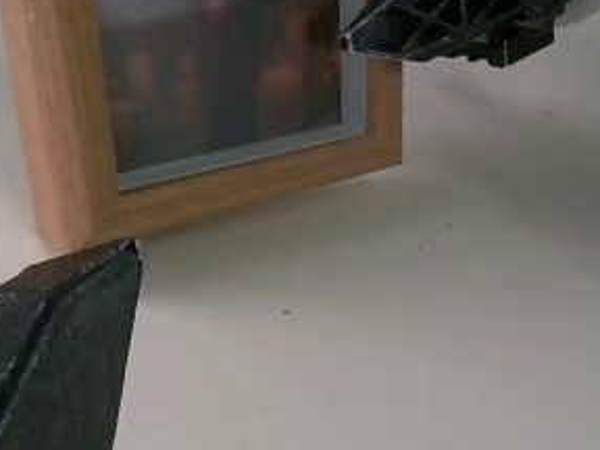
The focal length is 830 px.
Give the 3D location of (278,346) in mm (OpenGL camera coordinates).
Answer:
(-6, -35, -234)

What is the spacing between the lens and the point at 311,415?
22.2 cm

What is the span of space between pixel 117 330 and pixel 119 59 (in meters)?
0.147

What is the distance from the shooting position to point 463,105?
33.6 centimetres

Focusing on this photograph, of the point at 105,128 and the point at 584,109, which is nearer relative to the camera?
the point at 105,128

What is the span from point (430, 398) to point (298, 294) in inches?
1.95

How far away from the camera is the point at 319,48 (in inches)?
10.08

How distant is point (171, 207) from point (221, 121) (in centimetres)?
3.0

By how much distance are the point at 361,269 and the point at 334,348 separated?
0.033 m

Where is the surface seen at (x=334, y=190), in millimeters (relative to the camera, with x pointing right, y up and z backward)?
(12, 12, -284)

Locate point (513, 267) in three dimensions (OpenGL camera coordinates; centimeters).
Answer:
(7.3, -1.5, -27.7)

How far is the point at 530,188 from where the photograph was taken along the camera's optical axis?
1.012 ft

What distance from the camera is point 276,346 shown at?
0.767 feet

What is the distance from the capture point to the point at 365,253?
0.873 feet

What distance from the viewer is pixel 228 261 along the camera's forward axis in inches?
9.88

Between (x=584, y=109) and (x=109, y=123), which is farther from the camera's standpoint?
(x=584, y=109)

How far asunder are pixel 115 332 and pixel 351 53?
0.590 ft

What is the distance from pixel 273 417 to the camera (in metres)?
0.219

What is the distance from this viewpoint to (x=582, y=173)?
323mm

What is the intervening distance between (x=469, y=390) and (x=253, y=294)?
0.070m
